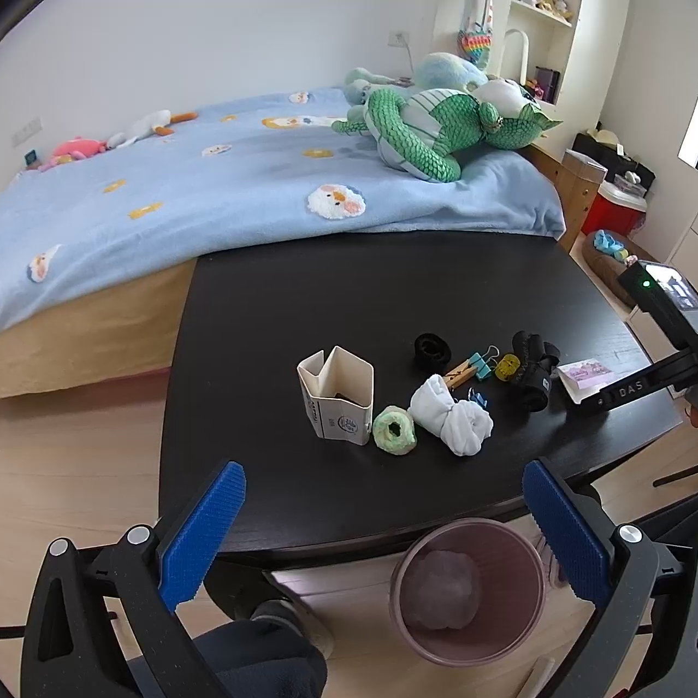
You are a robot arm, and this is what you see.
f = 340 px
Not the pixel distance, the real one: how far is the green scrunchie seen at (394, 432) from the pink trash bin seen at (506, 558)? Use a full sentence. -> The direct distance between the green scrunchie seen at (394, 432) and the pink trash bin seen at (506, 558) works out to 0.335 metres.
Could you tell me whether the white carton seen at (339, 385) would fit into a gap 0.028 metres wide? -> no
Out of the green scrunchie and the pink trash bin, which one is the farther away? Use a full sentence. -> Of the green scrunchie and the pink trash bin, the one farther from the camera is the pink trash bin.
